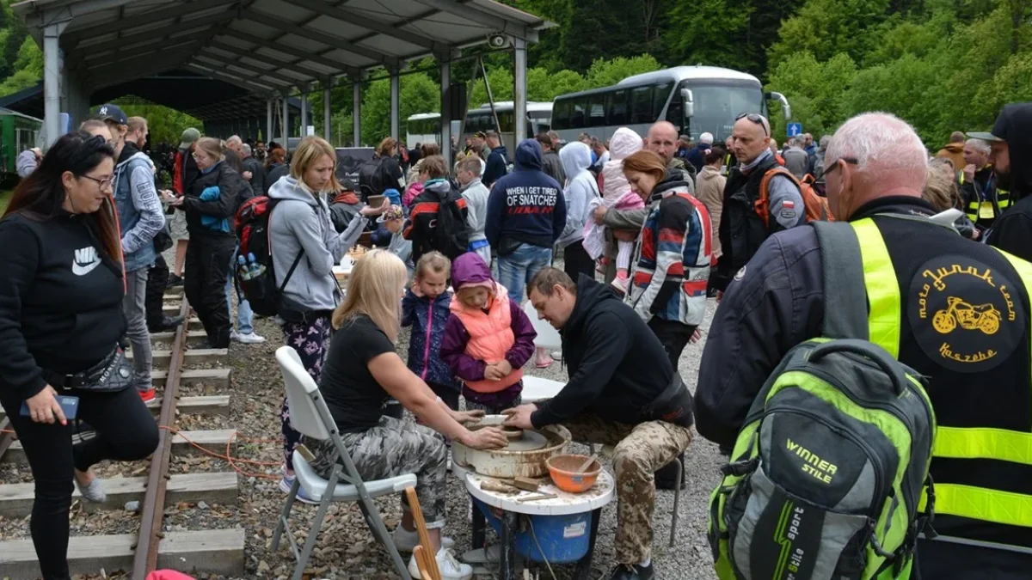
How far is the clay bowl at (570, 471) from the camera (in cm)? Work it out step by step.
Edges: (546, 467), (601, 467)
Real size ≈ 23.8 cm
Apparent size = 601 - 546 = 55 px
Focal length ≈ 900 px
Distance from the camera = focal length × real size / apparent size = 900 × 23.8 / 55 = 389.5 cm
